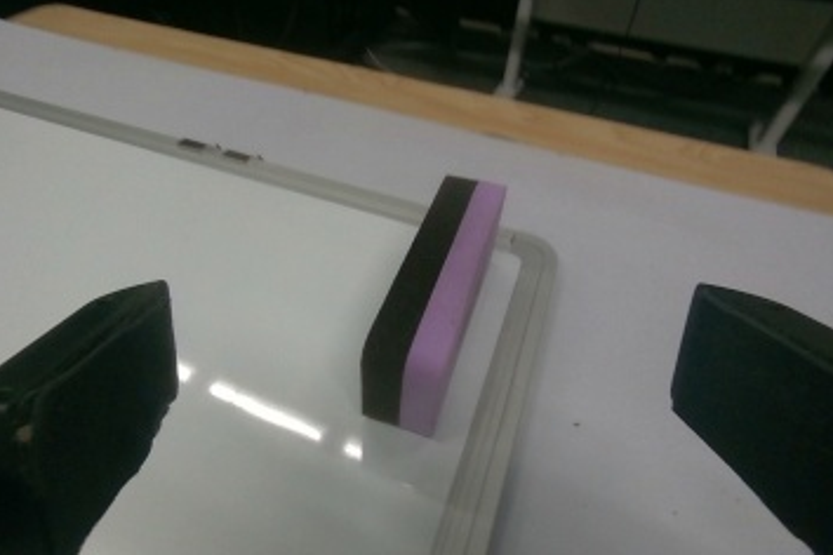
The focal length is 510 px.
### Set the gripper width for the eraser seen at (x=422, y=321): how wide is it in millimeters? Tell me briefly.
Looks like 30mm.

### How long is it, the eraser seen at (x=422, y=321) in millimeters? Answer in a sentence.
I'd guess 111mm.

